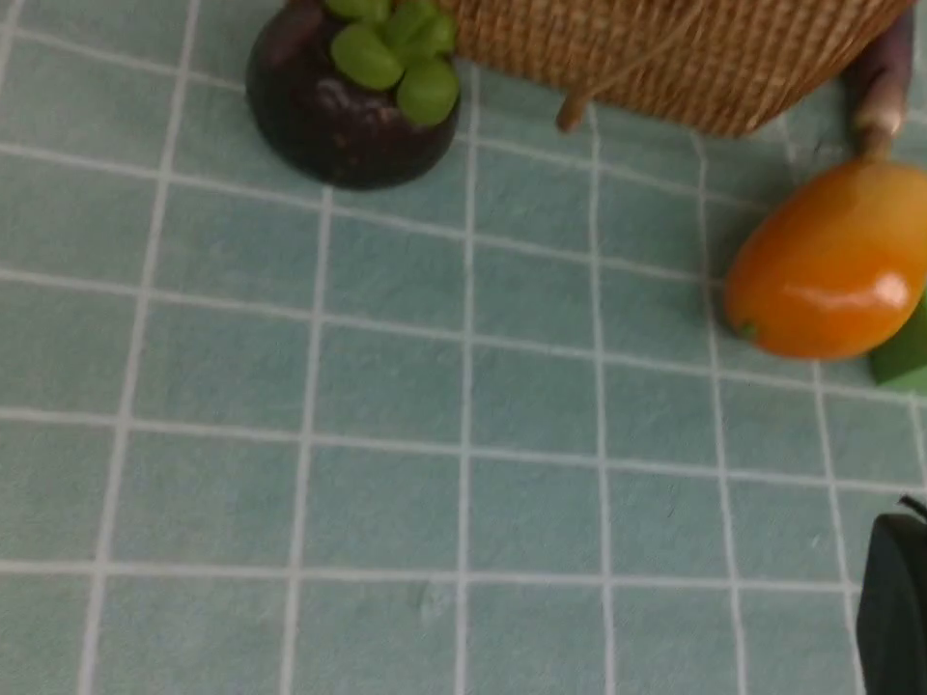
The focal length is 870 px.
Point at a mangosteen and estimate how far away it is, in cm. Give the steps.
Position in the image: (352, 78)
Edge pixels: (247, 94), (458, 94)
Size in the image = 458 - 247 = 211 px
Real size ≈ 7.0 cm
Depth = focal length * real size / size in the image = 870 * 7.0 / 211 = 28.9 cm
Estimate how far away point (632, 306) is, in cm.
35.1
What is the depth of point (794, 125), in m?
0.447
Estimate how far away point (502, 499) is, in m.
0.290
